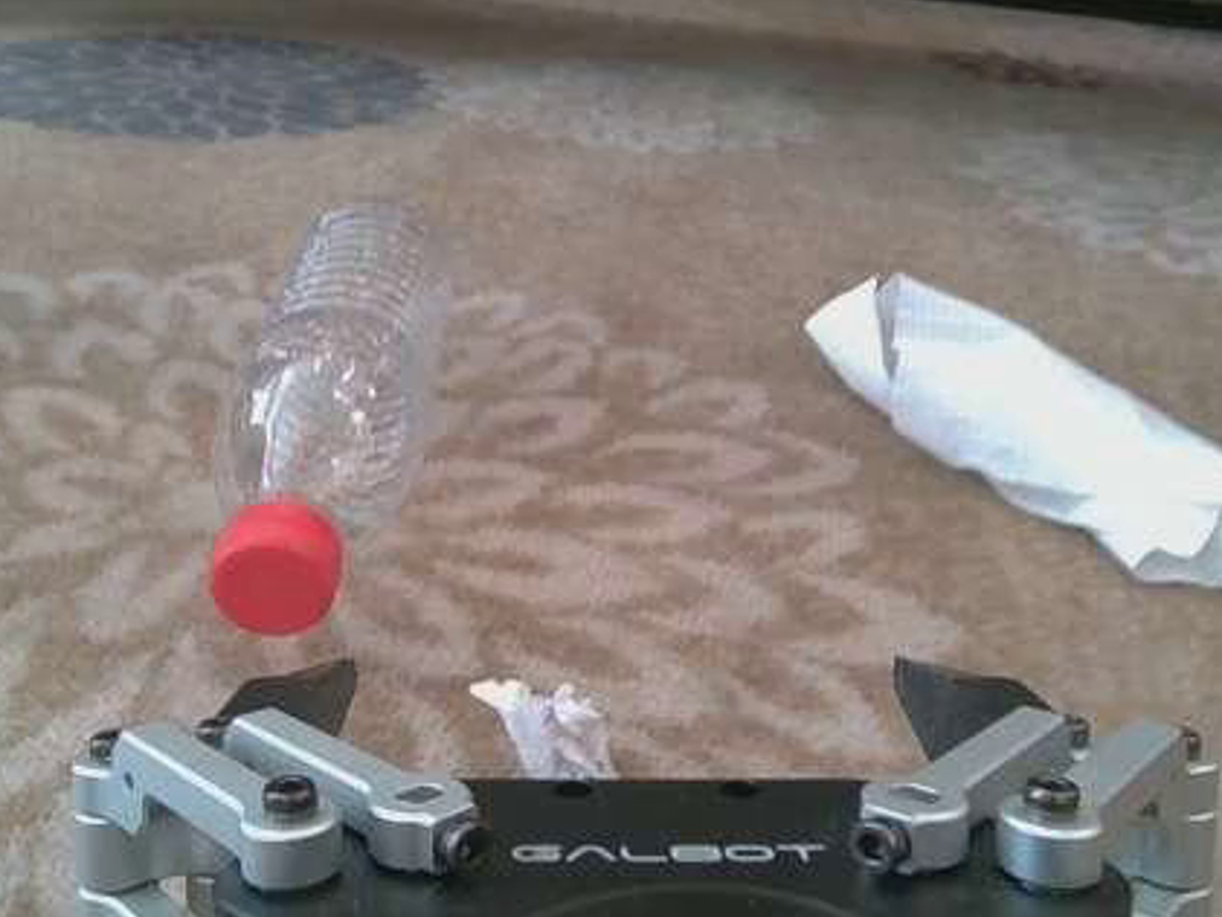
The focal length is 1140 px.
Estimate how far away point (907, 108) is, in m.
1.012
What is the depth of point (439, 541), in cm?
35.8
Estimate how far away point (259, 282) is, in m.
0.533
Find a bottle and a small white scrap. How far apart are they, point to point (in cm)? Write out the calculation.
Bottle: at (326, 419), depth ≈ 32.3 cm
Small white scrap: at (558, 729), depth ≈ 27.6 cm
Gap in the image plane ≈ 10.0 cm
Depth gap = 32.3 - 27.6 = 4.7 cm
Total distance = √(gap in the image plane² + depth gap²) = √(10.0² + 4.7²) = 11.0 cm
